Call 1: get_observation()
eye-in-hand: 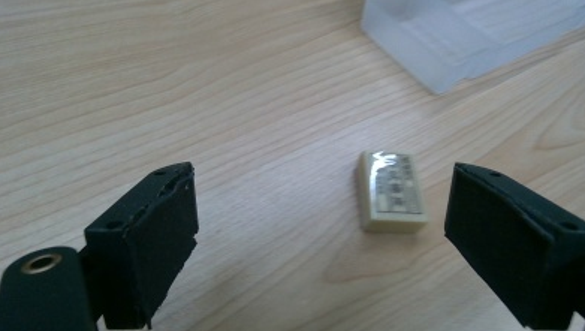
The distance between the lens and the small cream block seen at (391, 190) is 131 mm.
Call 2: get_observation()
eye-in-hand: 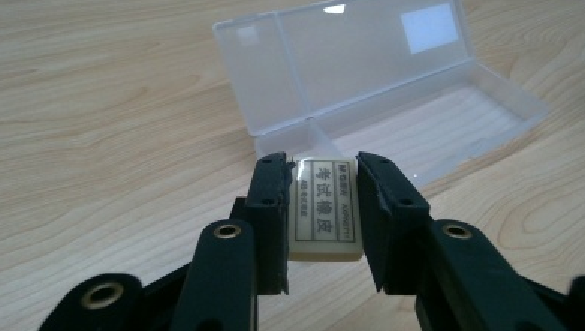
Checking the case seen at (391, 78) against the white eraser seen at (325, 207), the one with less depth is the white eraser.
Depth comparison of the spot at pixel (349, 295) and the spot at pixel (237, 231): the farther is the spot at pixel (349, 295).
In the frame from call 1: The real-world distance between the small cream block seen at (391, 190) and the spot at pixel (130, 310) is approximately 99 mm.
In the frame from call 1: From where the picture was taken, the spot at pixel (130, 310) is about 68 mm away.
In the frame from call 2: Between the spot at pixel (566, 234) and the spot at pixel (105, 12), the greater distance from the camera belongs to the spot at pixel (105, 12).
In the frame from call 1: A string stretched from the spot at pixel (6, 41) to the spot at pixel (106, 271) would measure 185 mm.
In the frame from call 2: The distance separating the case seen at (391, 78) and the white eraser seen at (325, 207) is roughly 185 mm.
